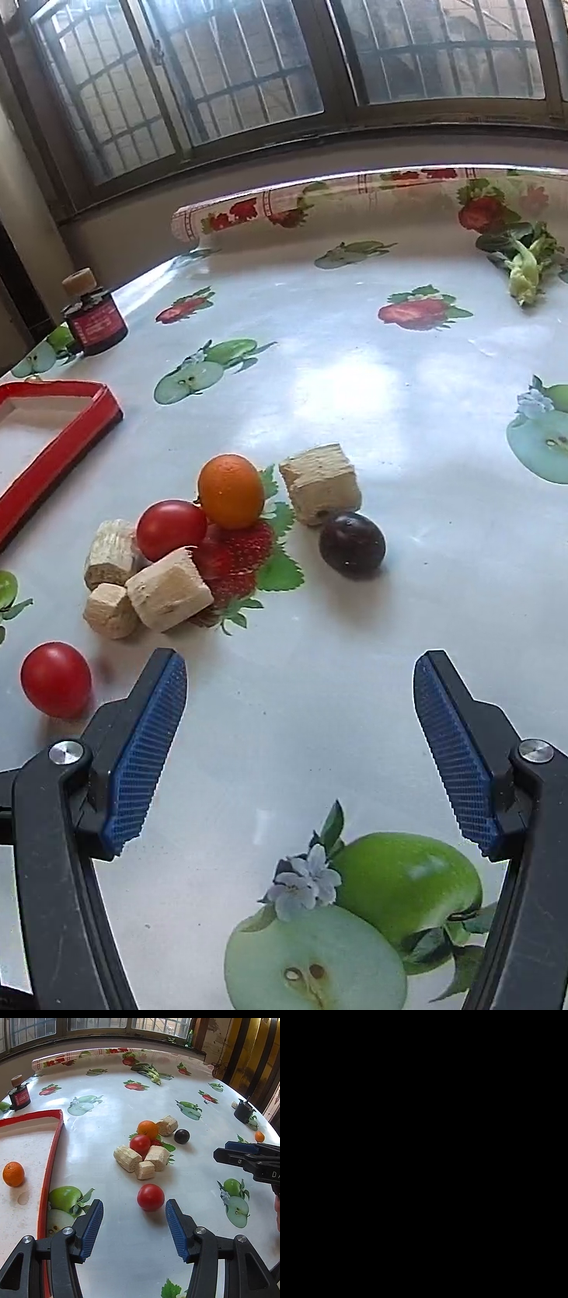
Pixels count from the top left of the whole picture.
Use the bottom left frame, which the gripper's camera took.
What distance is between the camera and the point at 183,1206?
184 mm

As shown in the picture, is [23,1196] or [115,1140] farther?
[115,1140]

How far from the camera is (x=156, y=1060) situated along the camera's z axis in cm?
56.5

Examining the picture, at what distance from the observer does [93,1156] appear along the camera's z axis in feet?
0.708

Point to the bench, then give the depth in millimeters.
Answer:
(188, 1104), 381 millimeters

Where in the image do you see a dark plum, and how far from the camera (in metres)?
[181,1136], 0.252 metres

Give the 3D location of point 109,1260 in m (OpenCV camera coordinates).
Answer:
(-0.032, 0.111, 0.128)

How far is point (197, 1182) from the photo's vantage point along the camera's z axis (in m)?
0.212

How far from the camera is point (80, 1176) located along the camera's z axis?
19.0 centimetres

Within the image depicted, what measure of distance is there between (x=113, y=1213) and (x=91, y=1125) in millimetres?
172

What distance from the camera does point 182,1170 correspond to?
0.731 ft

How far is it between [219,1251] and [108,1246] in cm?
12.1

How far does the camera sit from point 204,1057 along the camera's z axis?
44.61 inches

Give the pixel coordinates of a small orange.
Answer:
(259, 1136)

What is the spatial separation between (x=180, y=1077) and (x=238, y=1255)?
2.108ft

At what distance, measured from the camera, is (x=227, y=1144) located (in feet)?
0.694

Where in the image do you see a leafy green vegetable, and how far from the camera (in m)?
[150, 1072], 0.465 m

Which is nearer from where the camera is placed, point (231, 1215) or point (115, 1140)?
point (231, 1215)

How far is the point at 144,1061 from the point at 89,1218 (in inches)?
26.38

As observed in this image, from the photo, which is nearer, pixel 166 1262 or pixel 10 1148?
pixel 166 1262

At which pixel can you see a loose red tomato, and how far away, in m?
[150, 1197], 0.160 m

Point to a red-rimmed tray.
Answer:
[50,1160]

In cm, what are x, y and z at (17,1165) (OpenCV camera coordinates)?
(-17.0, 0.8, 15.0)
